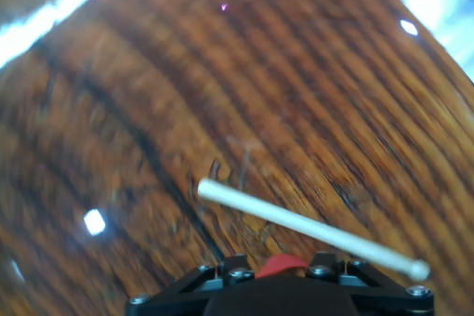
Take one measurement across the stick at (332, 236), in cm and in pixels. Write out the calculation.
Actual size ≈ 22.8 cm
Edges: (198, 184), (428, 274)
Size in pixels = √((428 - 198)² + (274 - 184)²) = 247 px
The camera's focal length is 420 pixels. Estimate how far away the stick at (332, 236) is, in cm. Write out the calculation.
Distance from the camera = focal length · actual size / size in pixels = 420 · 22.8 / 247 = 38.8 cm
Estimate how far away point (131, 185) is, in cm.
39.4
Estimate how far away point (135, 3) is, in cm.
38.1
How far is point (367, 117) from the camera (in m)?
0.385
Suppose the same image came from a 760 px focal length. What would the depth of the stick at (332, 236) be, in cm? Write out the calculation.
Distance from the camera = focal length · actual size / size in pixels = 760 · 22.8 / 247 = 70.2 cm
